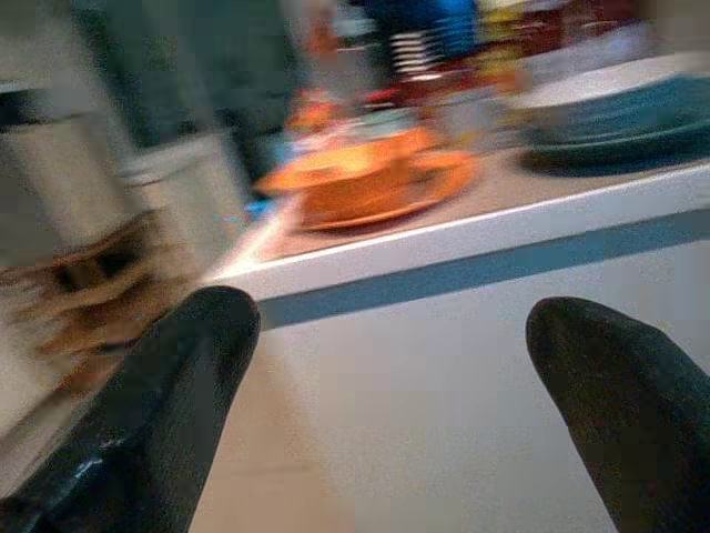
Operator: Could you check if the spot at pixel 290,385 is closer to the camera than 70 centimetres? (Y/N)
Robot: Y
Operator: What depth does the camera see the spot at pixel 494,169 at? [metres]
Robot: 0.499 metres, roughly.
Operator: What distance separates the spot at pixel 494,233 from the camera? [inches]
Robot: 15.2 inches, roughly.
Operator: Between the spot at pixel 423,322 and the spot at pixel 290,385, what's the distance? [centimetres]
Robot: Looks like 17.6 centimetres.
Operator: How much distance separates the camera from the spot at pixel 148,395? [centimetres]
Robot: It's about 6.1 centimetres away.
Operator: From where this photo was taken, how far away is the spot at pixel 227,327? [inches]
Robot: It's 3.4 inches away.
